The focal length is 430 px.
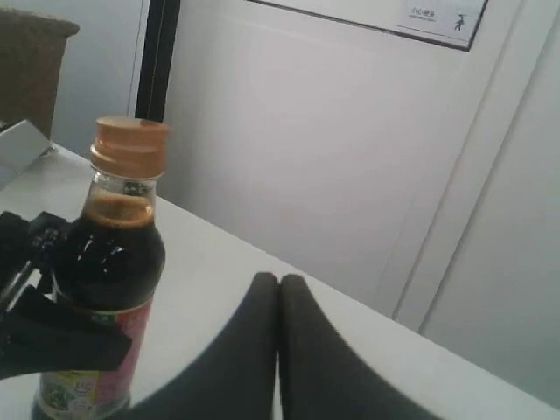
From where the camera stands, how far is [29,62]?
65.0cm

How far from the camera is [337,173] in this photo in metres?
0.995

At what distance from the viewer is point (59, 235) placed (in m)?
0.257

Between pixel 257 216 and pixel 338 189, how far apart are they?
24.0 centimetres

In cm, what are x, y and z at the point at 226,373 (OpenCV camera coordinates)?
(-0.8, 3.0, 7.0)

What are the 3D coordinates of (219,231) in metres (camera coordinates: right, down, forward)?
(-0.093, 0.064, 0.674)

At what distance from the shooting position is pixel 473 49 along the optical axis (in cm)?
81.7

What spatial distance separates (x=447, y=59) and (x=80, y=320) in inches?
31.75

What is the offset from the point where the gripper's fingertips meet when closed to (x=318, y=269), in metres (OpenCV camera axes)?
(0.098, 0.165, 0.949)

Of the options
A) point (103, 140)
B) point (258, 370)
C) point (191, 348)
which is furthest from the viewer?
point (191, 348)

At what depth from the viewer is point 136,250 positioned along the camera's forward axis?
0.253m

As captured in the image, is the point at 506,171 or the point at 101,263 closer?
the point at 101,263

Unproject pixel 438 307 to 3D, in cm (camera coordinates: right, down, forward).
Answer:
(34.8, 25.5, 94.6)

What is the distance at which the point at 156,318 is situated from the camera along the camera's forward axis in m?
0.449

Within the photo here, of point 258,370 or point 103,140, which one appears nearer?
point 258,370

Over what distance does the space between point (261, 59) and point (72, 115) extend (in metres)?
0.573

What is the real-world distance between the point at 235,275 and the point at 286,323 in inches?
19.03

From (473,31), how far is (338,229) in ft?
1.624

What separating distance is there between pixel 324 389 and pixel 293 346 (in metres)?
0.015

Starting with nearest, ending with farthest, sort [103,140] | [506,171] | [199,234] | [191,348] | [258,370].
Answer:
[258,370]
[103,140]
[191,348]
[199,234]
[506,171]

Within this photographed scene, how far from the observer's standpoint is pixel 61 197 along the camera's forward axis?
0.669m

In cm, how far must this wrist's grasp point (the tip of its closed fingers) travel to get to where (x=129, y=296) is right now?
16.6

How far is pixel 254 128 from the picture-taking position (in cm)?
107.8

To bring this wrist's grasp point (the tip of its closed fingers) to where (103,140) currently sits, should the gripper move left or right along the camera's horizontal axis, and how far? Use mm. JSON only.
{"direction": "left", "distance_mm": 93}

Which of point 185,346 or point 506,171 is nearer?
point 185,346

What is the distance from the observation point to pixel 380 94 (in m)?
0.917

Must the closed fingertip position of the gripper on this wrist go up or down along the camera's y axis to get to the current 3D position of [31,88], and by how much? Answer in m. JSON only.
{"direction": "up", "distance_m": 0.187}
